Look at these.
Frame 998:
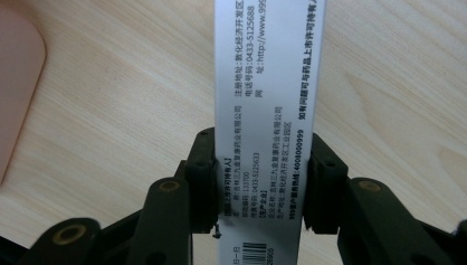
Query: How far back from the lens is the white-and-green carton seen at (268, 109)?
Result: around 72 mm
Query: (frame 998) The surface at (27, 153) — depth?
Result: around 180 mm
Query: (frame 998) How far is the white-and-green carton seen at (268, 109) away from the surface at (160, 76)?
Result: around 109 mm
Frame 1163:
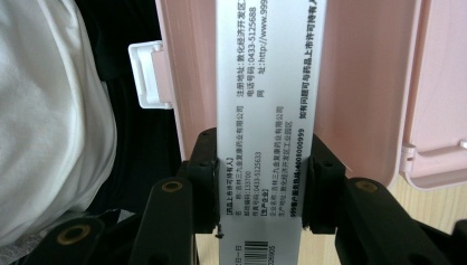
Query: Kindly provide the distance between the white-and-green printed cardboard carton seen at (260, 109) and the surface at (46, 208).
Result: around 305 mm
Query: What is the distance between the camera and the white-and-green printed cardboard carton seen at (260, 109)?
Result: around 73 mm
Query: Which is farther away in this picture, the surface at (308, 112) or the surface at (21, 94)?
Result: the surface at (21, 94)
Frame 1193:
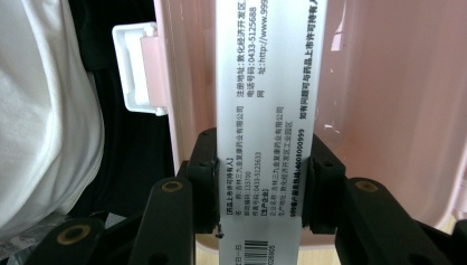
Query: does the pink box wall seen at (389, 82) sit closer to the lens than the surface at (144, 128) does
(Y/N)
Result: Y
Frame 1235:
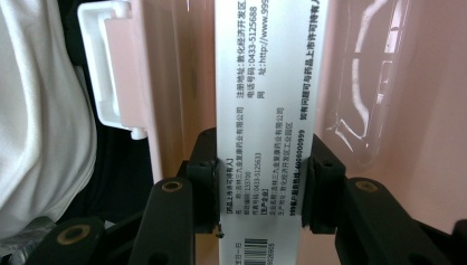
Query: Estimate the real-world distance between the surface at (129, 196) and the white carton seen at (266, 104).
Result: around 307 mm
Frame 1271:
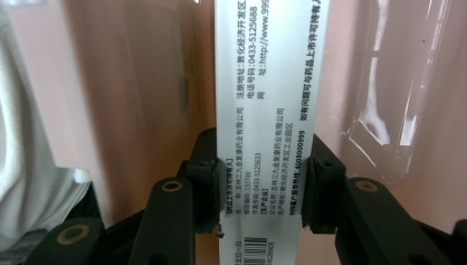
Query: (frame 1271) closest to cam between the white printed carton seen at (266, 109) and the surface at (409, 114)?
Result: the white printed carton seen at (266, 109)
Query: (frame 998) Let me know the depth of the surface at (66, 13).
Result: around 150 mm
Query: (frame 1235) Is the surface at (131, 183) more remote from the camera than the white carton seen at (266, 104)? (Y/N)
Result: Y
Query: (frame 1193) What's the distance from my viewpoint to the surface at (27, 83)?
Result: around 199 mm
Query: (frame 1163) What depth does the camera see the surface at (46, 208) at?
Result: around 268 mm
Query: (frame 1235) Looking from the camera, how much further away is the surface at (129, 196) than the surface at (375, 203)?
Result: around 262 mm
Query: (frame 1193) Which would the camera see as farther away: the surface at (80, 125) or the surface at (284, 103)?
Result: the surface at (80, 125)
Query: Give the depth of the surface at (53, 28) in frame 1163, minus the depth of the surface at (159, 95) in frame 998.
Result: 72 mm
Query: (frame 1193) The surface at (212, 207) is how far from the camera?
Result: around 76 mm
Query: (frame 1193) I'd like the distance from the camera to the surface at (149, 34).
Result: around 109 mm
